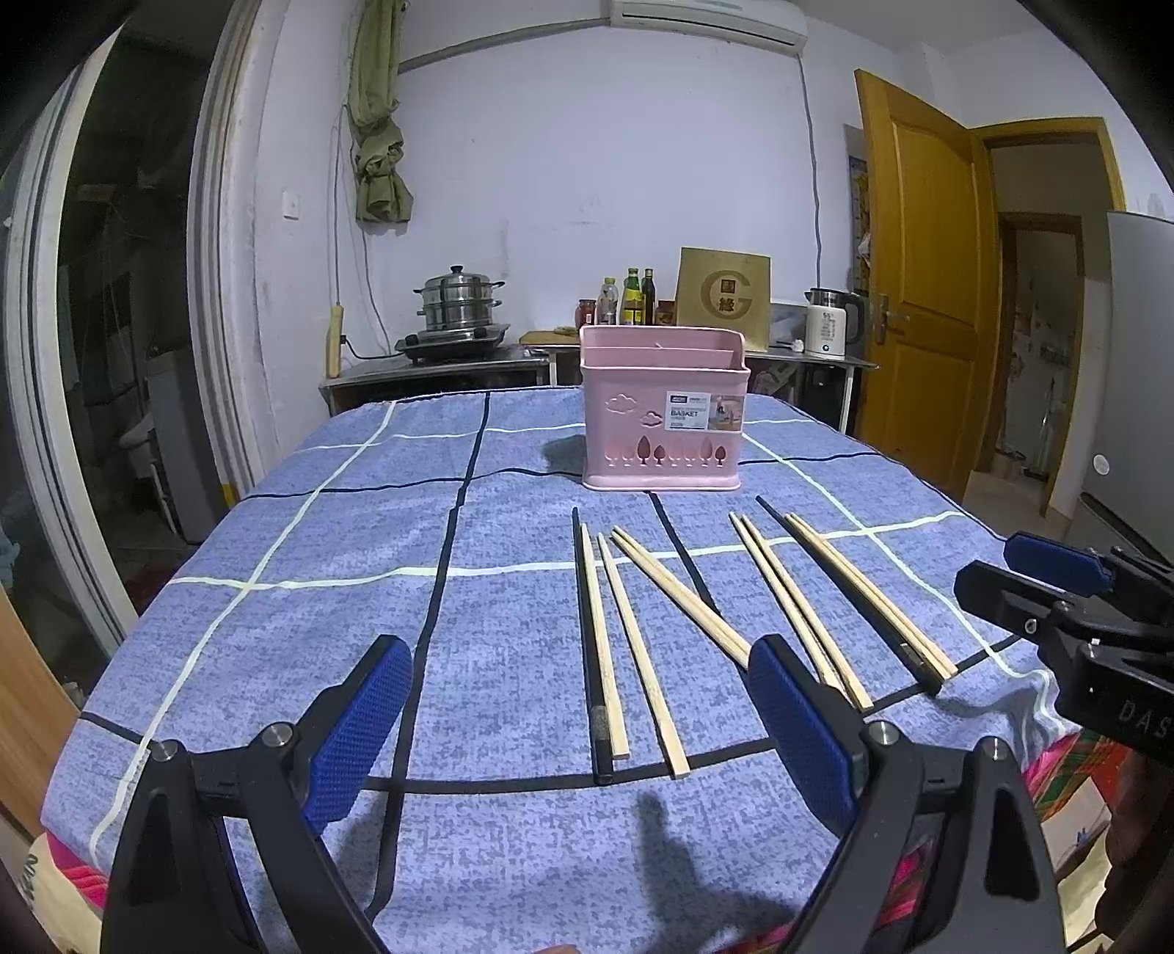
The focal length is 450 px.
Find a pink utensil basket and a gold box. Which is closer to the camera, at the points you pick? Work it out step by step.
Pink utensil basket: pixel (662, 392), depth ≈ 36.3 cm
Gold box: pixel (723, 289), depth ≈ 117.2 cm
Depths: 36.3 < 117.2
Closer: pink utensil basket
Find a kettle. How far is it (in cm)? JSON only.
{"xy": [825, 339], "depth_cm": 123.3}
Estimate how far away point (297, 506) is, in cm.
37.9
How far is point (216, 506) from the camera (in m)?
1.324
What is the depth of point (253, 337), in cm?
89.4
